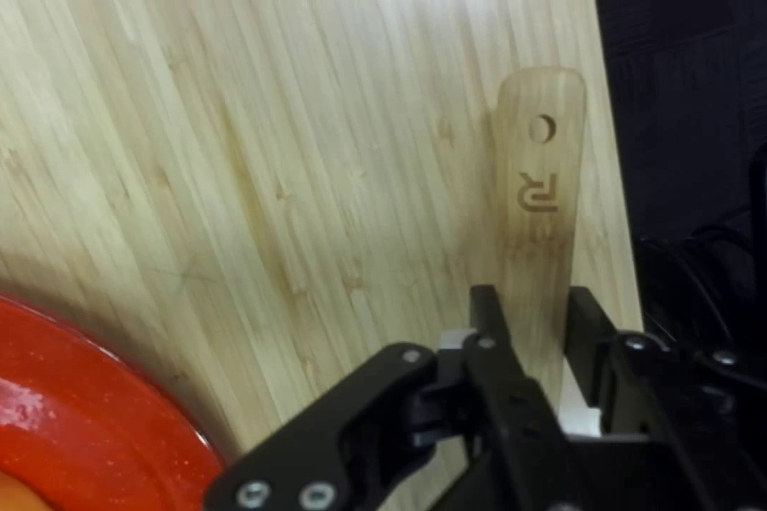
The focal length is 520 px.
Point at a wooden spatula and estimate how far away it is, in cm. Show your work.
Location: (540, 114)
Opposite edges: (497, 230), (573, 237)
Span in the image = √((573 − 497)² + (237 − 230)²) = 76 px
Actual span ≈ 2.3 cm
Distance = focal length × actual span ÷ span in the image = 520 × 2.3 ÷ 76 = 15.7 cm
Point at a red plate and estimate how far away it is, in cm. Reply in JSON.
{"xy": [91, 437], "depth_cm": 21.3}
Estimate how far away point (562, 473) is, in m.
0.08
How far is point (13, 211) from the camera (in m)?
0.19
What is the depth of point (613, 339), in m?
0.13
